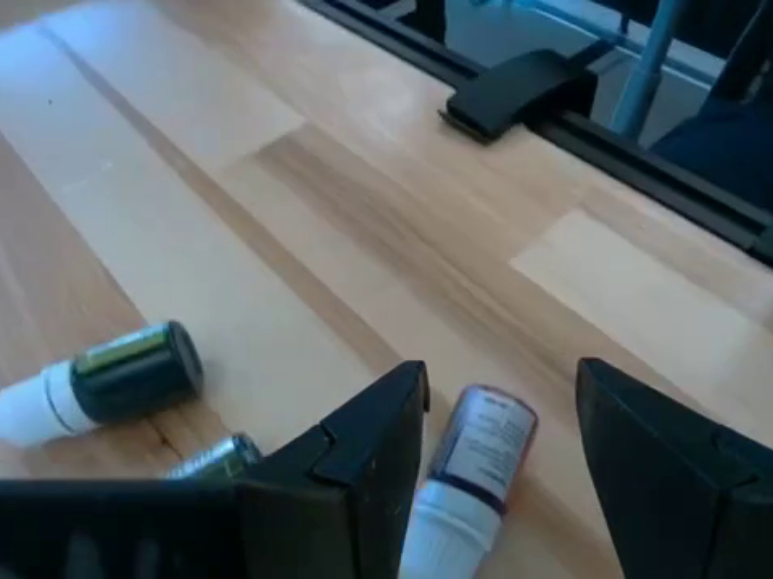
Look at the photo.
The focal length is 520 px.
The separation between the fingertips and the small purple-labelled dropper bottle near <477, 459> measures 1.6cm.
